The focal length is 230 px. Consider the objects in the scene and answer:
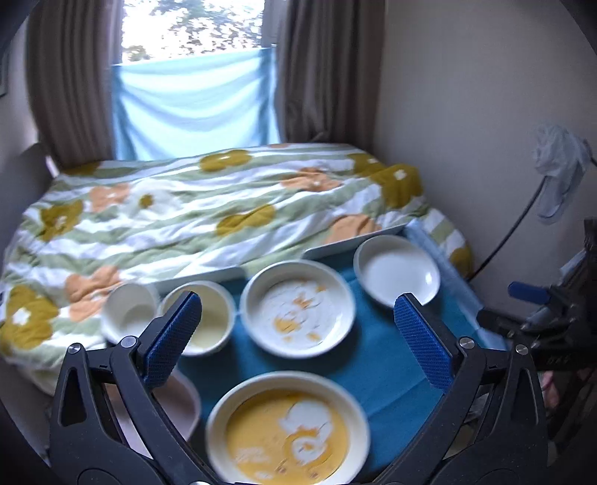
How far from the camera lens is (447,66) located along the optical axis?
2.362 ft

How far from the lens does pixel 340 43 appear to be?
0.988 meters

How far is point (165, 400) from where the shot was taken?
0.216 metres

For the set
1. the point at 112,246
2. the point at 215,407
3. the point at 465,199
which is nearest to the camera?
the point at 215,407

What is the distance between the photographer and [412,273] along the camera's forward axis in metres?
0.428

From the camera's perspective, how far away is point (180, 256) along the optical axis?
664 millimetres

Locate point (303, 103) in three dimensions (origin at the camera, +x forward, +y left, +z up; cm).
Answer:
(123.7, -2.9, 74.5)

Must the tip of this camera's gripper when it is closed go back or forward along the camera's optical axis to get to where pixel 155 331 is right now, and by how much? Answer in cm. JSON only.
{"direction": "back", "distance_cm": 5.8}

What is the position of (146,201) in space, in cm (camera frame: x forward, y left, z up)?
(78.0, 62.0, 10.5)

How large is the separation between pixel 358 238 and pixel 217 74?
126.0cm

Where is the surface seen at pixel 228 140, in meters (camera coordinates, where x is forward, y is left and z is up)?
(1.357, 0.452, 0.559)

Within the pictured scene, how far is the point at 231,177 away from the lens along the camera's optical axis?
37.99 inches

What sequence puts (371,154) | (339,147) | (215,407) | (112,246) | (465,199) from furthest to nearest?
1. (371,154)
2. (339,147)
3. (465,199)
4. (112,246)
5. (215,407)

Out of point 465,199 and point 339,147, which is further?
point 339,147

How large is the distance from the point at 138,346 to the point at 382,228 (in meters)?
0.853

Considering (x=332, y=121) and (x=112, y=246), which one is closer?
(x=112, y=246)

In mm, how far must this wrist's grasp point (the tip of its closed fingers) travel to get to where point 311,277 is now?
283

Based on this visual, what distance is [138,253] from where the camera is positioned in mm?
638

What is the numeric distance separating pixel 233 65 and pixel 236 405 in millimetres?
1497

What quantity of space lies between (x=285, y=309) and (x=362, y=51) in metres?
1.411

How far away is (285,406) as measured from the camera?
24.2 cm

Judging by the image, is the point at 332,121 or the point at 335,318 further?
the point at 332,121

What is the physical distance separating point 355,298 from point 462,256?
2.020 feet

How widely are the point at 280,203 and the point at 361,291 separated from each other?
1.583ft

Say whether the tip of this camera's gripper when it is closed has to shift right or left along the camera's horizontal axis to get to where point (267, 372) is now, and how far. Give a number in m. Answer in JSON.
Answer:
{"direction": "left", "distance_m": 0.045}

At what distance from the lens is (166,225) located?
72.4 cm

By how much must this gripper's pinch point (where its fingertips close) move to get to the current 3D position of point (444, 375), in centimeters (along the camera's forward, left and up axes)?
(-7.4, -5.2, -1.8)
